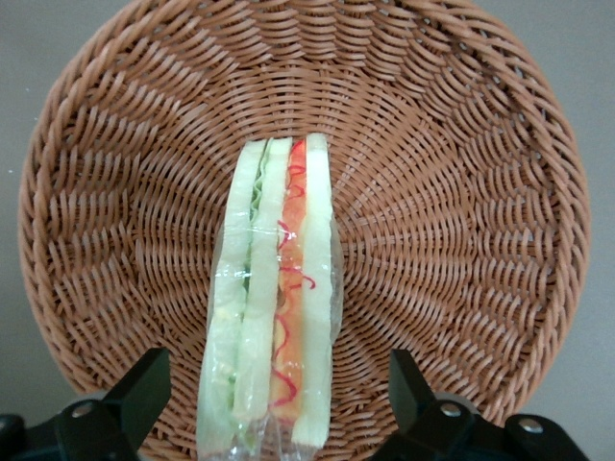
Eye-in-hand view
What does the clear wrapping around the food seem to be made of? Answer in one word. Plastic
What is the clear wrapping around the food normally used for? It keeps the food fresh and clean until someone eats it.
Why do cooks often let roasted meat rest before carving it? So it keeps more of its juices
Are the camera and the surface at <322, 435> separated by more than 30 cm? (yes/no) no
How far from the camera would you say the wrapped sandwich located at <271, 307> is? ~15.0 cm
Is the surface at <101, 91> in front of the surface at <424, 395>, as seen from the camera? (yes/no) no
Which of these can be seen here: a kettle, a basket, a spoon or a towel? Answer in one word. Basket
